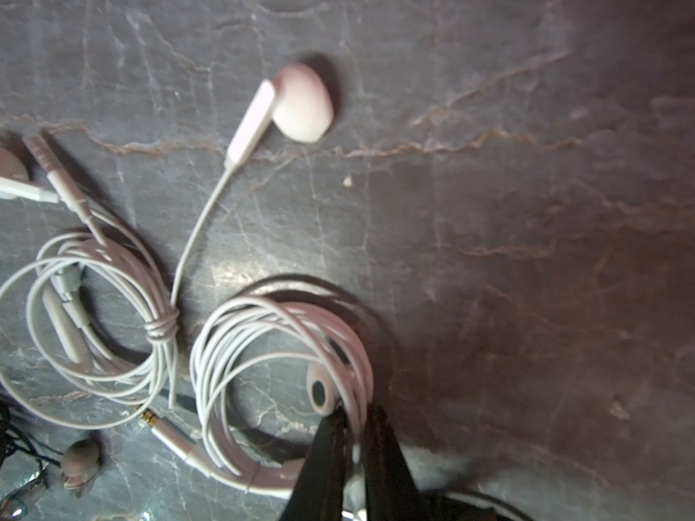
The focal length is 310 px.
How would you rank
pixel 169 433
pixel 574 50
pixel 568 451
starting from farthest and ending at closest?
1. pixel 169 433
2. pixel 568 451
3. pixel 574 50

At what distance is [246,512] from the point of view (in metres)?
0.128

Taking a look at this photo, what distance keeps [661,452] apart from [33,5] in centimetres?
21.6

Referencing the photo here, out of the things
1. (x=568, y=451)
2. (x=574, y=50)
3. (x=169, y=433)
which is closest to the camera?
(x=574, y=50)

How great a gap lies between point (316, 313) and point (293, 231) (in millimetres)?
24

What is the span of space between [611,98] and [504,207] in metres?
0.030

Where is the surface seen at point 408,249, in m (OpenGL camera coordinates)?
(0.017, 0.003, -0.085)

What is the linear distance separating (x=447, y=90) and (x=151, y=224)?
0.096 m

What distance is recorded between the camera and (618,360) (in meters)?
0.082

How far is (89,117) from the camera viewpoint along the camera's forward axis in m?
0.094

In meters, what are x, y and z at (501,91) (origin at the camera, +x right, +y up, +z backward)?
(0.036, 0.037, -0.071)

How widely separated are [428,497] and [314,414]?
0.047m

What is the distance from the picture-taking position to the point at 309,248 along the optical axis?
9.1 centimetres

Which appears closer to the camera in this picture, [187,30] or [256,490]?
[187,30]

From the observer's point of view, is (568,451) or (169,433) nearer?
(568,451)

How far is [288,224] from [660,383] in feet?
0.355

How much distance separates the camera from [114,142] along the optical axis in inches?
3.74

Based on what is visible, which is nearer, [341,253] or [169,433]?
[341,253]

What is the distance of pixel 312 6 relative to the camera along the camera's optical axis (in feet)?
0.242

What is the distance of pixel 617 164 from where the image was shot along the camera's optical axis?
70mm

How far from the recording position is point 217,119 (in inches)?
3.39

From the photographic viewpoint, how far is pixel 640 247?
2.90 inches

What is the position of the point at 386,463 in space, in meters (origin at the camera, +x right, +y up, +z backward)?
(0.009, -0.043, -0.072)
